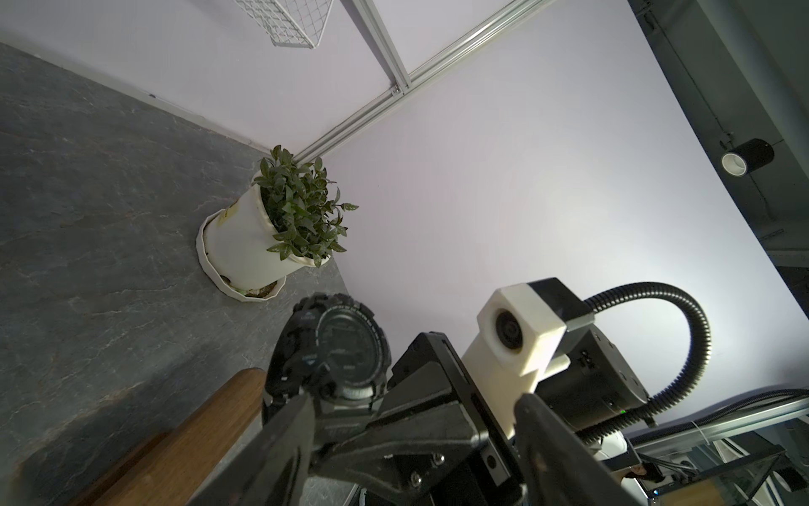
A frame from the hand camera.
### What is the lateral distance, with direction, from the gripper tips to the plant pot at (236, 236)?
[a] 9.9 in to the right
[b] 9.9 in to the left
b

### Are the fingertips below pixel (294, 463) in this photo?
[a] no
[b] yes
a

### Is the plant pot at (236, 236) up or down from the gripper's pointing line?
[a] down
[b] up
a

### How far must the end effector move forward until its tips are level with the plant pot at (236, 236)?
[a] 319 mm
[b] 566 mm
a

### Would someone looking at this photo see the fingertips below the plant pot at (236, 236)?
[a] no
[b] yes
b

